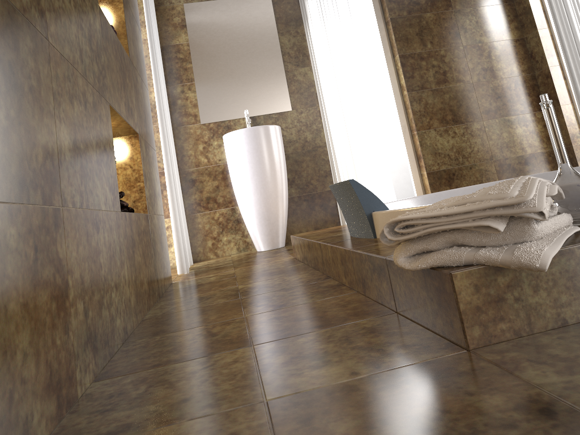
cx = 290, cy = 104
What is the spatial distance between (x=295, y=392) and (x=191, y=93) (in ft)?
11.4

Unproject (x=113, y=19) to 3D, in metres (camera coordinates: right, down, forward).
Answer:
(-0.83, -0.40, 2.29)

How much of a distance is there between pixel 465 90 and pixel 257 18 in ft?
6.48

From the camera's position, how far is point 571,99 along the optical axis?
4.31m

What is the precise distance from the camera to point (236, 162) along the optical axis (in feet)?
11.9

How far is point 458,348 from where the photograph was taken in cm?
81

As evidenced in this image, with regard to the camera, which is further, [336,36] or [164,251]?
[336,36]

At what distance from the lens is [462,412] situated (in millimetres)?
589

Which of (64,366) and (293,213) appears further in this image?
(293,213)

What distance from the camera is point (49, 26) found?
3.54ft

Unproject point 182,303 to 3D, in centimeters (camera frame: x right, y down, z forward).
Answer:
(-40, 74, 182)

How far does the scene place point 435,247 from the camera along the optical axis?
89 centimetres

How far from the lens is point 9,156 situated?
0.76 metres

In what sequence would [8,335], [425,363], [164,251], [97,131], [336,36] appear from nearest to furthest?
1. [8,335]
2. [425,363]
3. [97,131]
4. [164,251]
5. [336,36]

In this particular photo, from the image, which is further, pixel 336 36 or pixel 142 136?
pixel 336 36

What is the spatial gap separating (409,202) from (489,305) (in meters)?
1.86

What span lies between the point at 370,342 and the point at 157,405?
39 centimetres

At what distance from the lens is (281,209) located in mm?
3613

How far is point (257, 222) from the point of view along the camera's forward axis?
140 inches

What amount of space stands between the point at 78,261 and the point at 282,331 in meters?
0.48

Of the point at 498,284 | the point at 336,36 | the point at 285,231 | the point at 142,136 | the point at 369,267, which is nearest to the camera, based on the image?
the point at 498,284

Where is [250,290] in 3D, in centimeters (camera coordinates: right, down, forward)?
(-15, 70, 185)

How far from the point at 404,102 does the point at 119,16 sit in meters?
2.85
